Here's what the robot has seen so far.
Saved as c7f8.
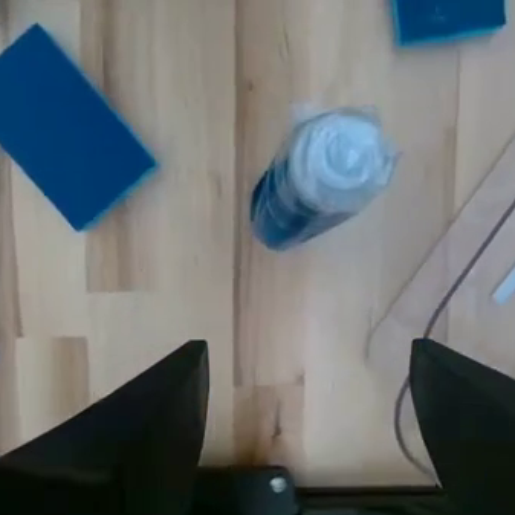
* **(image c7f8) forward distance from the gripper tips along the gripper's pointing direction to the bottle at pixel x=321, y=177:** 5.2 cm
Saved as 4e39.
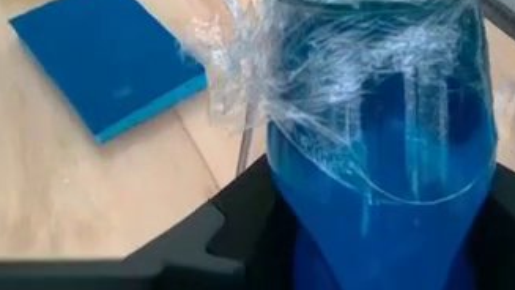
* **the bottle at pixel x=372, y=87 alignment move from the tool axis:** Left: 0.3 cm, up: 3.0 cm
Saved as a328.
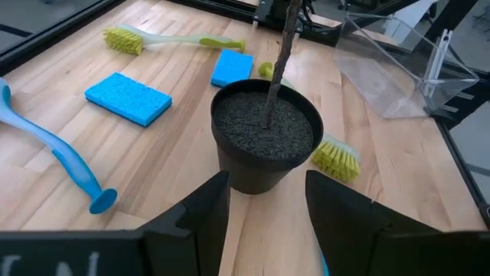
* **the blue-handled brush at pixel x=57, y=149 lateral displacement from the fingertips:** Left: 22.2 cm
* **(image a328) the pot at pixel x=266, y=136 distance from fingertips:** 15.4 cm
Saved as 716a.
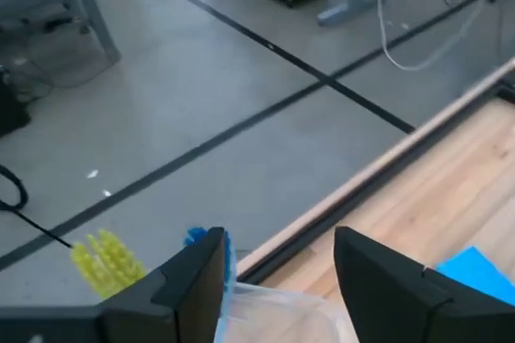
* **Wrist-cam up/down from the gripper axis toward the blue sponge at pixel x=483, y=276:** Down
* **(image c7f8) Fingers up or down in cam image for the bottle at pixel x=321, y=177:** Up
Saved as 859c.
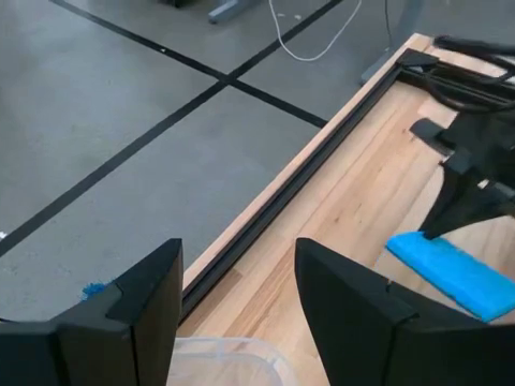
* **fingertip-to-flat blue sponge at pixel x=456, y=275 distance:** 33.4 cm
